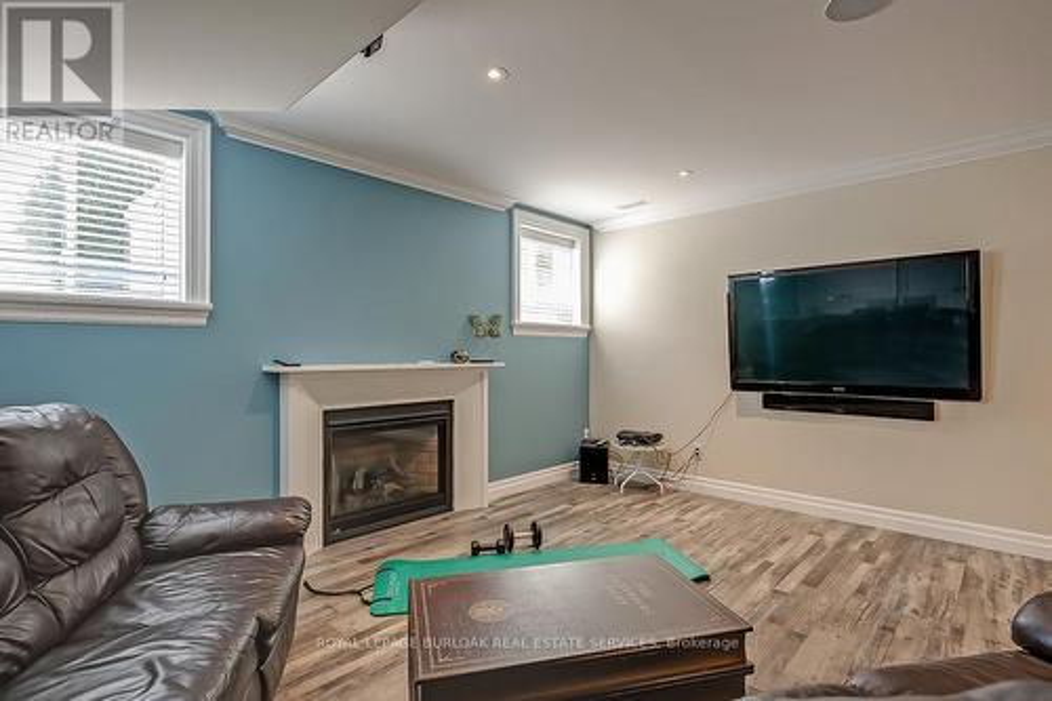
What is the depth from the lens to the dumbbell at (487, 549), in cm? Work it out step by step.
Opposite edges: (469, 551), (509, 549)
Physical size parallel to the image plane ≈ 23.2 cm
Size in pixels = √((509 − 469)² + (551 − 549)²) = 40 px
Focal length ≈ 510 px
Distance = focal length × physical size / size in pixels = 510 × 23.2 / 40 = 295.8 cm
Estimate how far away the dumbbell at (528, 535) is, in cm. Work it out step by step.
Opposite edges: (498, 541), (544, 535)
Physical size parallel to the image plane ≈ 27.1 cm
Size in pixels = √((544 − 498)² + (541 − 535)²) = 46 px
Distance = focal length × physical size / size in pixels = 510 × 27.1 / 46 = 300.5 cm
